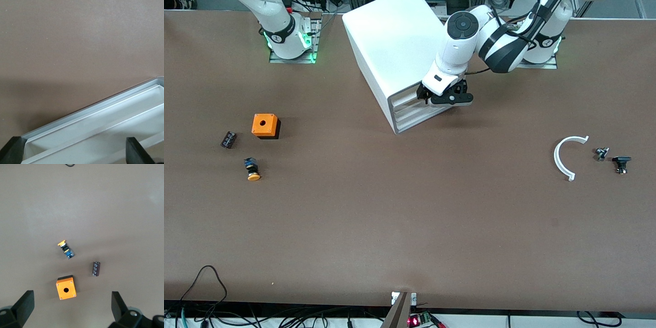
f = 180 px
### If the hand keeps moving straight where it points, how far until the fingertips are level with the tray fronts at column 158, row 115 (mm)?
Estimated 71 millimetres.

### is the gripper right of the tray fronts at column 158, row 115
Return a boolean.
false

